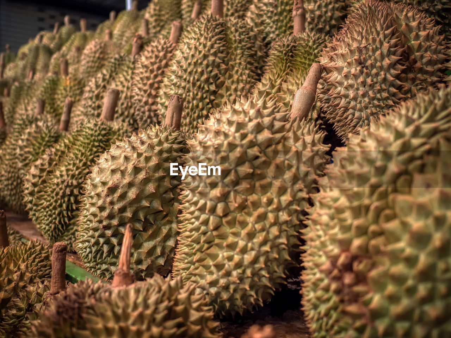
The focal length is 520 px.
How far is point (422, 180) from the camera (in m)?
0.482
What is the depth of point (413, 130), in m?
0.506
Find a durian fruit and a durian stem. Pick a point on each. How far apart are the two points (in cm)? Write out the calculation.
Durian fruit: pixel (246, 202), depth ≈ 62.1 cm
Durian stem: pixel (124, 261), depth ≈ 56.7 cm
Difference in the image plane ≈ 14.8 cm
Depth difference = 62.1 - 56.7 = 5.4 cm
Straight-line distance = √(difference in the image plane² + depth difference²) = √(14.8² + 5.4²) = 15.8 cm
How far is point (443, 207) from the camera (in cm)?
46.4
